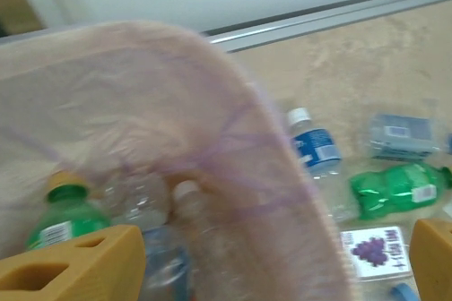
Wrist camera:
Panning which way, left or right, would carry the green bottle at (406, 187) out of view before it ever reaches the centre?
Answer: Left
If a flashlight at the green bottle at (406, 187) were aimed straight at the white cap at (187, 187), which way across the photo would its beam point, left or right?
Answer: Left
